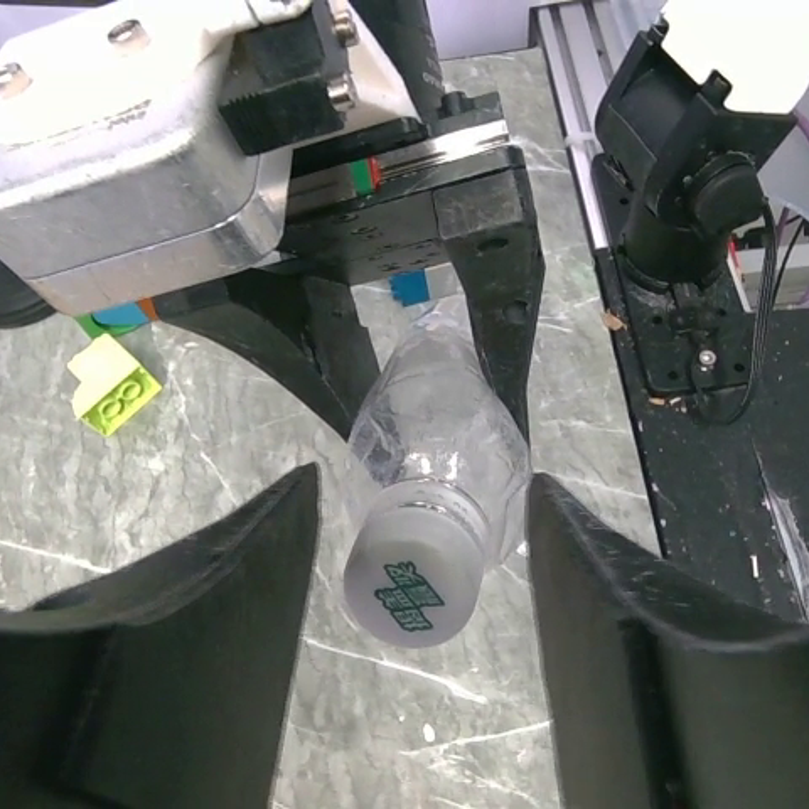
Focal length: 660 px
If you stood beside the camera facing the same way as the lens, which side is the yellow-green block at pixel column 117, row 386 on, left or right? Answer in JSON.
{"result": "left"}

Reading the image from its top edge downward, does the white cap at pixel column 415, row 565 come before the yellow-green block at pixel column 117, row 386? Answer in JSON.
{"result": "no"}

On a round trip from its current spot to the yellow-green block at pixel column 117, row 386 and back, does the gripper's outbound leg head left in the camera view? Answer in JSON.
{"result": "yes"}

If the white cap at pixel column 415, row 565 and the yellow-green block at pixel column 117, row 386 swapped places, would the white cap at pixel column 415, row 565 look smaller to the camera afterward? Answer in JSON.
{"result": "yes"}

